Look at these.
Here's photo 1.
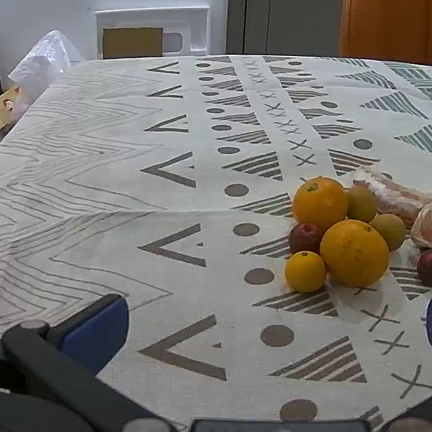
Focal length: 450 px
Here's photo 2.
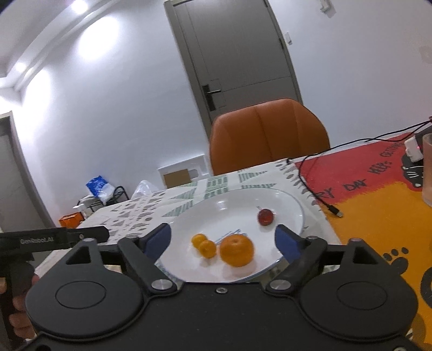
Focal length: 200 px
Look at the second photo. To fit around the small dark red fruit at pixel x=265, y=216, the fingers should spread one inch.
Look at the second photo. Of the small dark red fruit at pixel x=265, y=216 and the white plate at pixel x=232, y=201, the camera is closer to the small dark red fruit.
